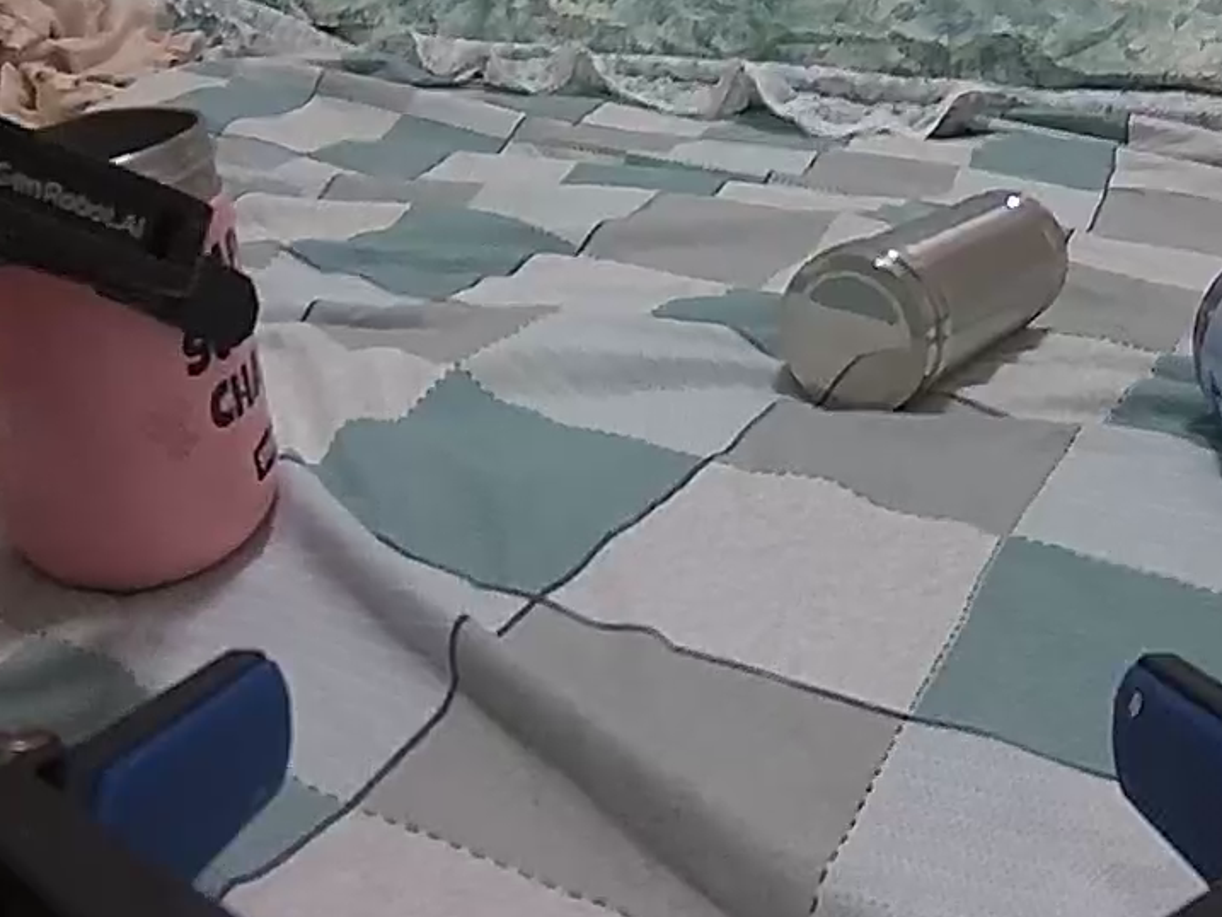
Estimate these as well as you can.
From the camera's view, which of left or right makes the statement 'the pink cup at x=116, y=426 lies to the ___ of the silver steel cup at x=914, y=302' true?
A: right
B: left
B

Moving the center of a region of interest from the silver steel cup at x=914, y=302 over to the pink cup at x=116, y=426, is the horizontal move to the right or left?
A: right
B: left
B

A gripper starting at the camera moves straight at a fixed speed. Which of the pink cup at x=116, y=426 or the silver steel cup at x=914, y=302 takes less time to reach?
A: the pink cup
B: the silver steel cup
A

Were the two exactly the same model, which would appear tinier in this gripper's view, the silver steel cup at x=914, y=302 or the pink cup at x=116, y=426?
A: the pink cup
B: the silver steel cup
B

